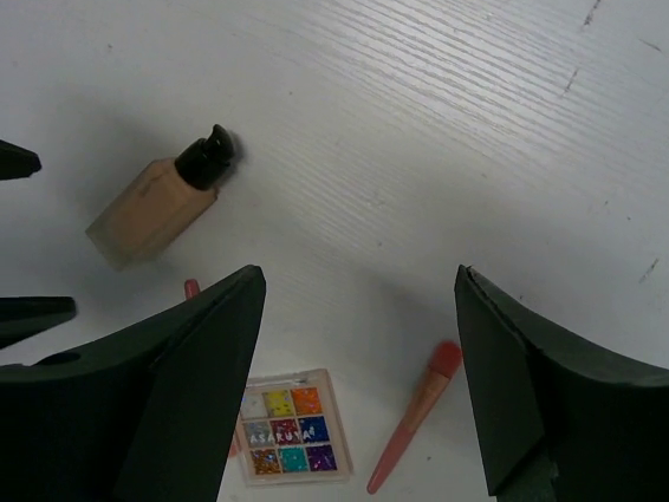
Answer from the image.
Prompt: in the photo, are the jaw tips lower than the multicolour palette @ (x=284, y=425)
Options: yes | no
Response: no

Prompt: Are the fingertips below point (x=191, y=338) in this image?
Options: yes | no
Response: no

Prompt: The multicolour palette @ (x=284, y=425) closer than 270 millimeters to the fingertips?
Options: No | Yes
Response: Yes

